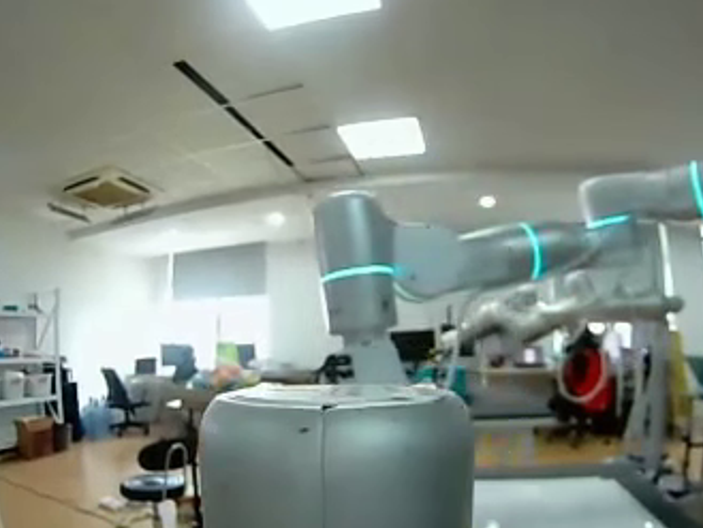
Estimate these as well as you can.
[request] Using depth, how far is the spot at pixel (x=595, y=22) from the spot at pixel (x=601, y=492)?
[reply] 2.3 m
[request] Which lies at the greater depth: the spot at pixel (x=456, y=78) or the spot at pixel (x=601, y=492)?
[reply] the spot at pixel (x=456, y=78)
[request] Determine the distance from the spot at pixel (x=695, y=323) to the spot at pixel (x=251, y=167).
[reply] 4.8 m
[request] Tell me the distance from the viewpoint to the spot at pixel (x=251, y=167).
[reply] 4.0 m
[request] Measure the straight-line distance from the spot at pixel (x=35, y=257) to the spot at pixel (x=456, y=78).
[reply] 4.6 m
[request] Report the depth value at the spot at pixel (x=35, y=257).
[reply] 4.2 m
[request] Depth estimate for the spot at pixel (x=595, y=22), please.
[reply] 1.9 m
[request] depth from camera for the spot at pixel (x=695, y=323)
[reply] 3.8 m
